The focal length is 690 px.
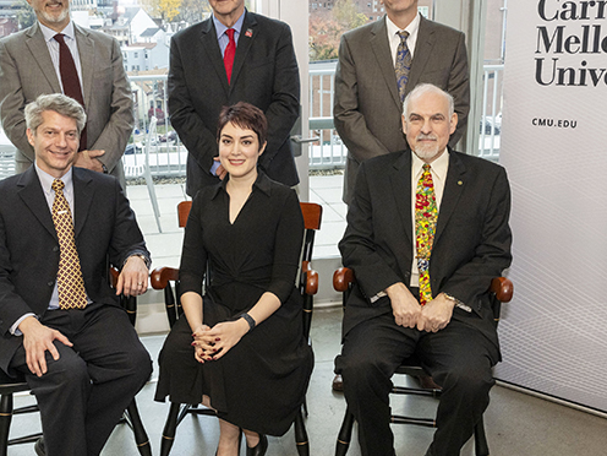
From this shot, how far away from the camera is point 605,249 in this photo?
288cm

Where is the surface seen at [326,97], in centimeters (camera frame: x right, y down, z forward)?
(13, -76, 397)

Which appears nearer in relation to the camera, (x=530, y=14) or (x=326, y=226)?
(x=530, y=14)

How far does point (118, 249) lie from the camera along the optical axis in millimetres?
2683

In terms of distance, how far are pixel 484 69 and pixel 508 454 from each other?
7.48 feet

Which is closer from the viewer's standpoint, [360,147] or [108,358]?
[108,358]

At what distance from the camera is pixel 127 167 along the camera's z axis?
3.92 meters

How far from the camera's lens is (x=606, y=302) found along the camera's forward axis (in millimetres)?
2914

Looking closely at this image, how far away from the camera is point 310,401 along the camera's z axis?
125 inches

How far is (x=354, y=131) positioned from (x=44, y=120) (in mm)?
1354

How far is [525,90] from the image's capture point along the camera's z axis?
9.80 ft

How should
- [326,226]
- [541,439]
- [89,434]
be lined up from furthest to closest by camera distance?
1. [326,226]
2. [541,439]
3. [89,434]

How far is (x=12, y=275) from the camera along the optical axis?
8.26ft

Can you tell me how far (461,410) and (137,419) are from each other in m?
1.18

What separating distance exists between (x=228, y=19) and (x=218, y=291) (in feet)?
4.06

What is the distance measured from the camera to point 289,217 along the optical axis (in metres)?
2.60

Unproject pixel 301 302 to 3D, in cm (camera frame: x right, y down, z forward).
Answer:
(-1, 29, 272)

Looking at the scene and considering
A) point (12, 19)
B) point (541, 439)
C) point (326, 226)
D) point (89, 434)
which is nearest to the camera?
point (89, 434)

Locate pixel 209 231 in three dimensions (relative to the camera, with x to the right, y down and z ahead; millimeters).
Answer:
(-361, 11, 2619)

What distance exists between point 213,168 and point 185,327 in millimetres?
832

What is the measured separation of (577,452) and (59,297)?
6.95 ft

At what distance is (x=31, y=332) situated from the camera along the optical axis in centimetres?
232

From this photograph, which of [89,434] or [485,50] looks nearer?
[89,434]
